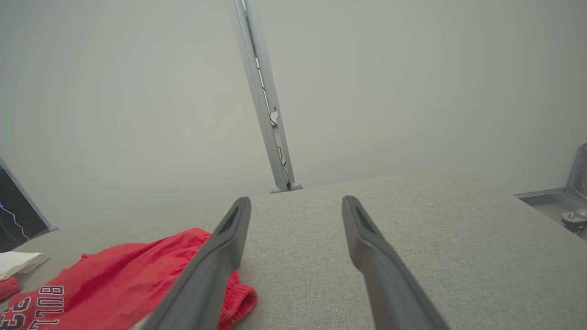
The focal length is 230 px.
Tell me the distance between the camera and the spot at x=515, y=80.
24.0 inches
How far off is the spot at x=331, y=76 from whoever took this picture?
25.1 inches
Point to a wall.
x=412, y=92
